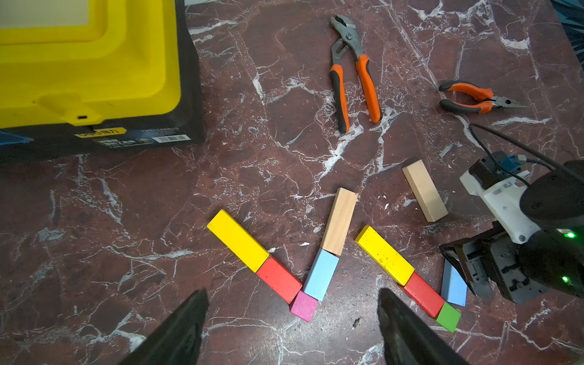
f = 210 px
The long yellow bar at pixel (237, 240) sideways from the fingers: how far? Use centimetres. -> 7.5 centimetres left
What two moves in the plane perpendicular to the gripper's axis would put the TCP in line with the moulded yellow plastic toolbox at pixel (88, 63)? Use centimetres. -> 13.4 centimetres left; 9.3 centimetres up
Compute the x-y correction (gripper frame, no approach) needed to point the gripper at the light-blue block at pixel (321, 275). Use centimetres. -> 4.3 centimetres right; 15.2 centimetres down
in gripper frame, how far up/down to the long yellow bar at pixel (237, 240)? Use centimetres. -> 10.8 centimetres down
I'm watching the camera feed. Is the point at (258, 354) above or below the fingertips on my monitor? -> below
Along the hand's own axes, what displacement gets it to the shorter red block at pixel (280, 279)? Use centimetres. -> 1.5 centimetres left; 15.2 centimetres down; 13.2 centimetres forward
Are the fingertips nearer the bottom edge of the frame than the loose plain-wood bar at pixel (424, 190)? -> yes
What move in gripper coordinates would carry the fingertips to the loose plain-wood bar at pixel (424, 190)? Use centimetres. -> 21.1 centimetres right; 7.0 centimetres down; 22.1 centimetres forward
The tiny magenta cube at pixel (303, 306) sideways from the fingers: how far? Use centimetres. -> 1.7 centimetres right
